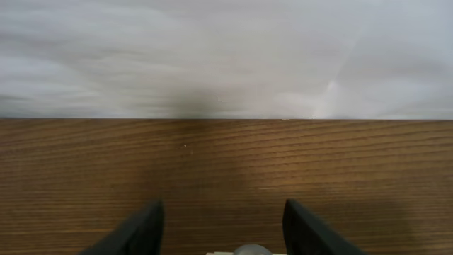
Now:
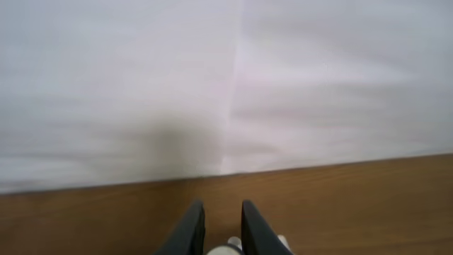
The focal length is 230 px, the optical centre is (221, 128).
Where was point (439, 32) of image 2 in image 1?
out of view
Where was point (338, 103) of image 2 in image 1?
out of view
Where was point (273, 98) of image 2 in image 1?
out of view
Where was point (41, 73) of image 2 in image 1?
out of view
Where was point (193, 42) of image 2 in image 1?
out of view
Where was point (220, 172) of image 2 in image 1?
[307, 117]
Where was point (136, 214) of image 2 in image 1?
[168, 171]
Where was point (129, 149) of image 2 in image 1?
[159, 53]
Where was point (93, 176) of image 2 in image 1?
[102, 104]
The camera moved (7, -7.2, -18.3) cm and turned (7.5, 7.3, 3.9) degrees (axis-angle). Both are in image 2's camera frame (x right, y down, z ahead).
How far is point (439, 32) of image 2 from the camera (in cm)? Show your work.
Match in image 1: out of view, so can't triangulate
Estimated depth ≈ 30.7 cm
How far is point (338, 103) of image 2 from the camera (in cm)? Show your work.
Match in image 1: out of view, so can't triangulate
Estimated depth ≈ 37.9 cm
